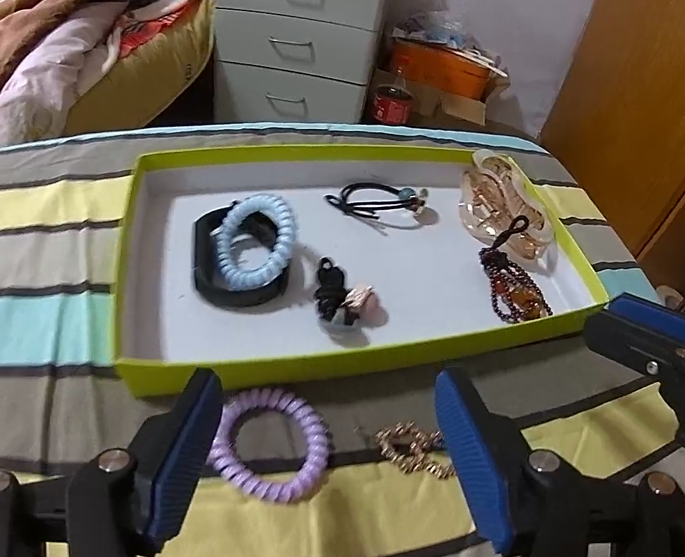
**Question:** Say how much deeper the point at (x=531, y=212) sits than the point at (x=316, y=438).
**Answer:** 9.8 centimetres

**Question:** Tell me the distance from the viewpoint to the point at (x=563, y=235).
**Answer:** 27.2 centimetres

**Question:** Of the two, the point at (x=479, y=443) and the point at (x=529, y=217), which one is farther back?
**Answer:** the point at (x=529, y=217)

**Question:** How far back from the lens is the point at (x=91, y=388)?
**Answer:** 17.7 centimetres

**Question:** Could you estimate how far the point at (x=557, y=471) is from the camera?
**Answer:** 7.3 centimetres

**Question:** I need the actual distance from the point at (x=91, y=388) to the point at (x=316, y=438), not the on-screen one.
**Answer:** 11.1 centimetres

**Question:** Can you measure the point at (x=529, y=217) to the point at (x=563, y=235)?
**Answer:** 2.9 centimetres

